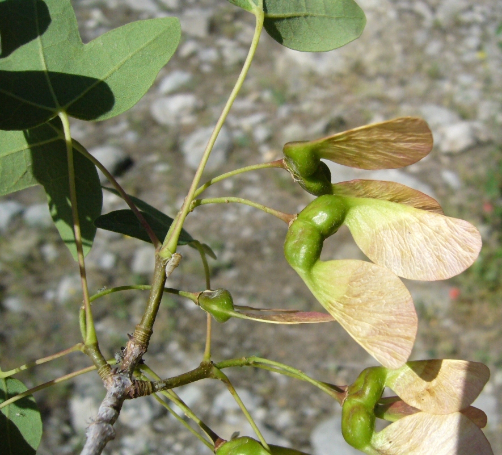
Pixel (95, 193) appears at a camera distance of 14 centimetres.
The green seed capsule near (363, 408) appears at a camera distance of 11 centimetres.
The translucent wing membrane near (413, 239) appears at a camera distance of 11 centimetres.
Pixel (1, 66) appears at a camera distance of 12 centimetres.
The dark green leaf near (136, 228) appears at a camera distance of 13 centimetres.
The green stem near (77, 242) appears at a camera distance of 12 centimetres.
